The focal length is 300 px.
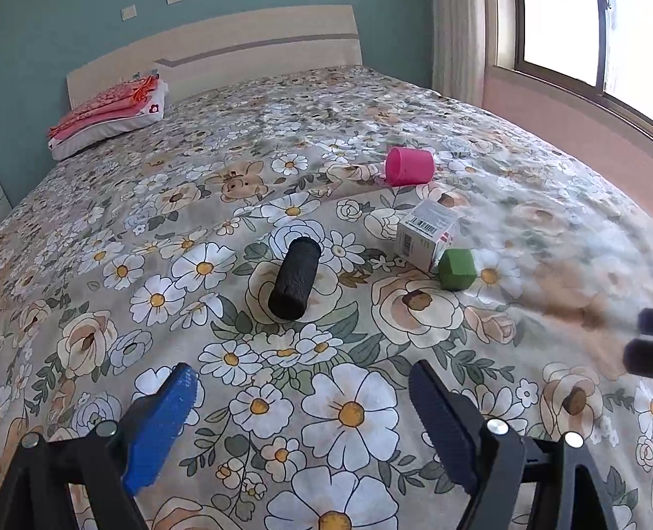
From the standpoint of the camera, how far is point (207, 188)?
46.4 cm

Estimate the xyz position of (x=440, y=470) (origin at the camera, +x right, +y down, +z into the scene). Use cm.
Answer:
(7.7, 13.1, 15.2)

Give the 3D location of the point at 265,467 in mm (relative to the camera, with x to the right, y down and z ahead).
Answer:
(-37, 129, 159)

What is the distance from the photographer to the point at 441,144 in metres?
0.560

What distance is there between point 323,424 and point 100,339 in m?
0.232

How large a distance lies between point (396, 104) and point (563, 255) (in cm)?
73.9

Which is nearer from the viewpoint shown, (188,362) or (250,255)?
(188,362)

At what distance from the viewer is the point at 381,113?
2.502ft

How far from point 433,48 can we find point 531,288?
201.4 cm

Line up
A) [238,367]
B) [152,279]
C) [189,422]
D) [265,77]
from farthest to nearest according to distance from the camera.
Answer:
1. [265,77]
2. [152,279]
3. [238,367]
4. [189,422]

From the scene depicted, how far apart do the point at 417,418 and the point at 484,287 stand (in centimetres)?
15.7

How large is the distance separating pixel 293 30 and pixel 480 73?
1.103 metres

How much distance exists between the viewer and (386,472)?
0.508ft

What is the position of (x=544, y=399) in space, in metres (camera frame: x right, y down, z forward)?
(0.175, 0.101, 0.173)

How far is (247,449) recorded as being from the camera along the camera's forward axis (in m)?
0.168

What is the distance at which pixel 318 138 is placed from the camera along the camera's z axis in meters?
0.607

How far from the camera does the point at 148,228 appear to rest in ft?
1.276

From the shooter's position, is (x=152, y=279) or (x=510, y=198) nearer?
(x=152, y=279)

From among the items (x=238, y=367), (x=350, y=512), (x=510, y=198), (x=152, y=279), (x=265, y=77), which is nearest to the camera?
(x=350, y=512)

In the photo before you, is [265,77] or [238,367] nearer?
[238,367]

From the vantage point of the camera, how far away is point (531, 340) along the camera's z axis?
0.218 m

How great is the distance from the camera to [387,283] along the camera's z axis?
0.924 feet

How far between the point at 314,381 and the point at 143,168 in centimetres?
69.5
